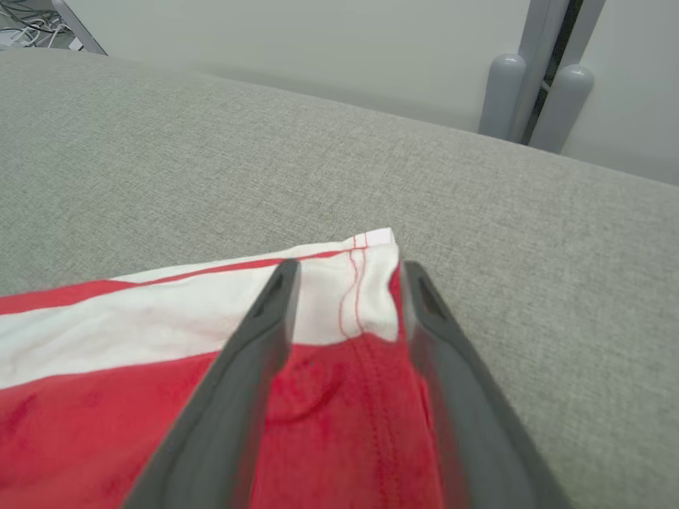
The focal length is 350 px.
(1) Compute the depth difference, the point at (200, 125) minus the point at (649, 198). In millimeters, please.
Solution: approximately 75mm
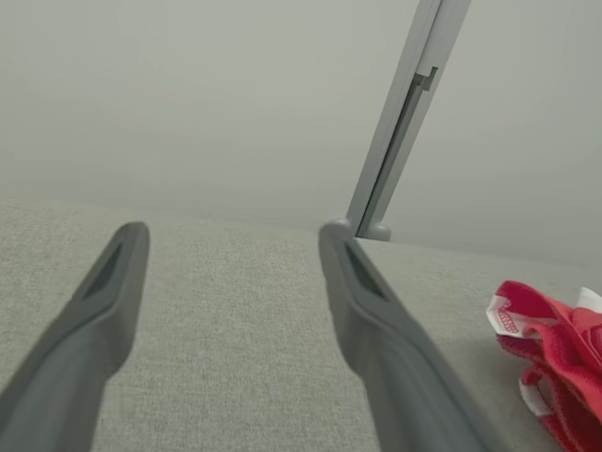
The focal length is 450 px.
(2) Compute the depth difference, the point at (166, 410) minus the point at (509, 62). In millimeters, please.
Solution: approximately -453mm
